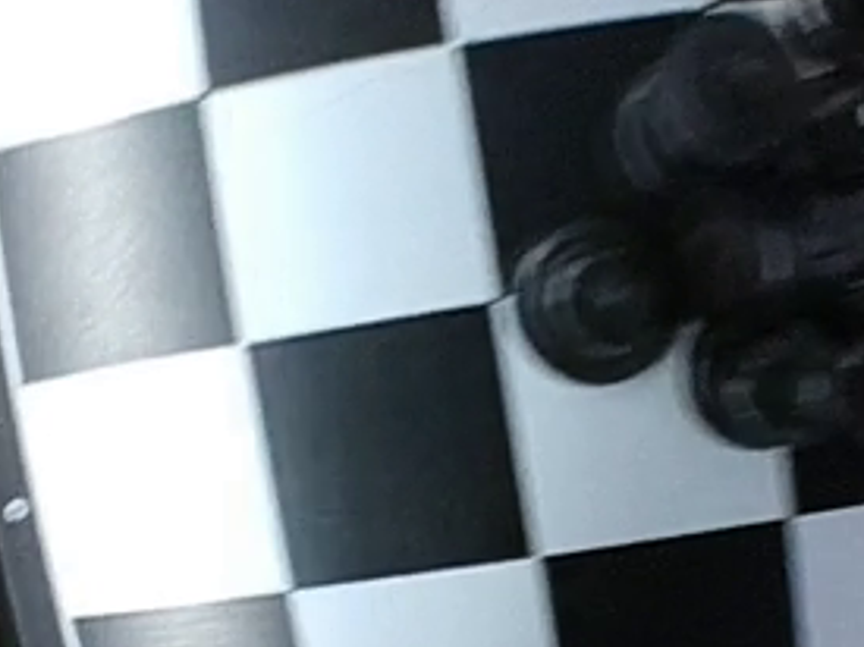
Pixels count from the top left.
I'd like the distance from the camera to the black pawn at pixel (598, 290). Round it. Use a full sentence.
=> In camera coordinates, the black pawn at pixel (598, 290) has a depth of 12 cm.
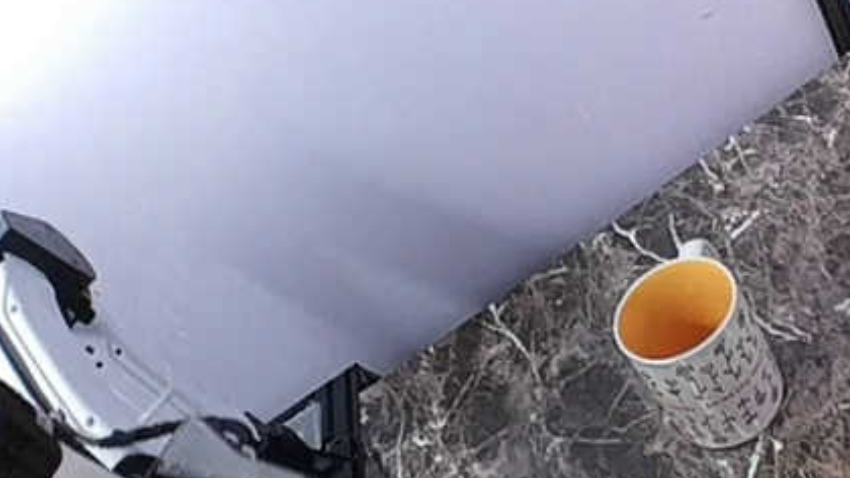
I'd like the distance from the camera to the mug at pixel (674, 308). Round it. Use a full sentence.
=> In camera coordinates, the mug at pixel (674, 308) has a depth of 47 cm.
